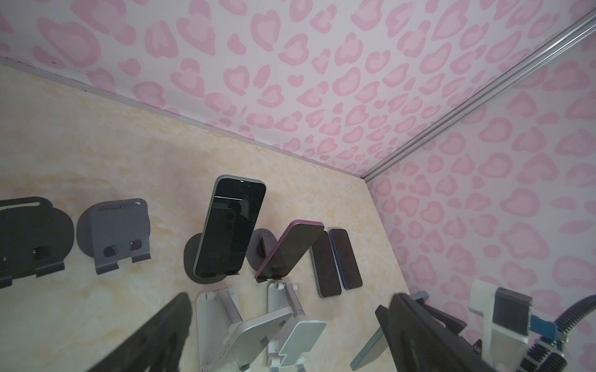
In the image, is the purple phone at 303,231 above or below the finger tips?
above

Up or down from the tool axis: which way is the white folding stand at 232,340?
down

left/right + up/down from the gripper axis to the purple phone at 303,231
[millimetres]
24 right; 125 down

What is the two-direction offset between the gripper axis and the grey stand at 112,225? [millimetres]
223 left; 73 down

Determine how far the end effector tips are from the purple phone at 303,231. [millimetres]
245

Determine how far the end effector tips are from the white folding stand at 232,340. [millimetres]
157

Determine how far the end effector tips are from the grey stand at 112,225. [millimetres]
282

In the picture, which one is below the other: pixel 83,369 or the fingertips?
pixel 83,369

